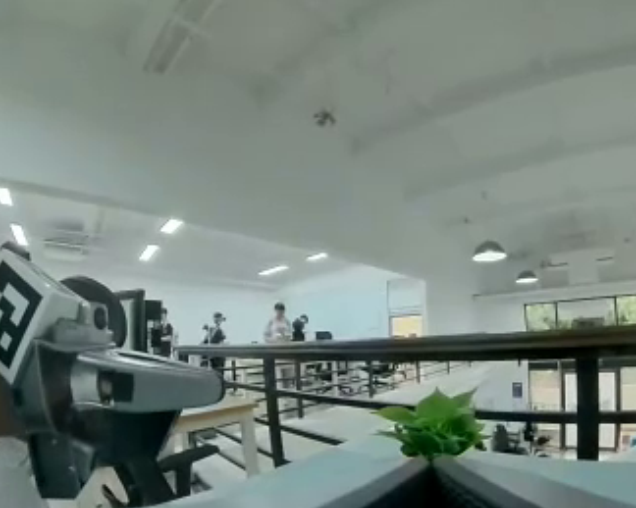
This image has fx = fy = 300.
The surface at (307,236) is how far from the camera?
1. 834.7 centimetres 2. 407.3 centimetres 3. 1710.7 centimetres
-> 2.
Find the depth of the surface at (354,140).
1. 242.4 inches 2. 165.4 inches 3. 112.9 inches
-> 2.
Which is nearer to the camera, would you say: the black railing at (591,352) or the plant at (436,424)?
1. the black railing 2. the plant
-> 2.
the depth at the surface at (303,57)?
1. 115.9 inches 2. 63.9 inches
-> 1.
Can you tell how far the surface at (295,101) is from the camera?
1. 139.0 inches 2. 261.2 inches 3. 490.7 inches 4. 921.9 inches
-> 1.
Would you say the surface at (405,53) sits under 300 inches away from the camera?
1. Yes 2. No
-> 1.
